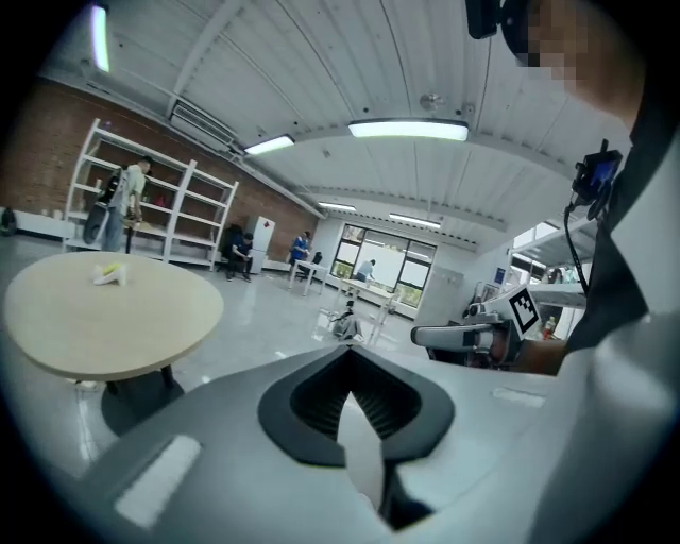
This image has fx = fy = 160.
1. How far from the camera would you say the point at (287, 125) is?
2.022 m
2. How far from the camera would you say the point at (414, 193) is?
3.027 m
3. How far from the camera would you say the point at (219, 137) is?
2.084 m
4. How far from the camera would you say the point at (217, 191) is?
2.952 m
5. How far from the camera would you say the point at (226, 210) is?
2.819 m
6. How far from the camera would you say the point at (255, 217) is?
3.703 m
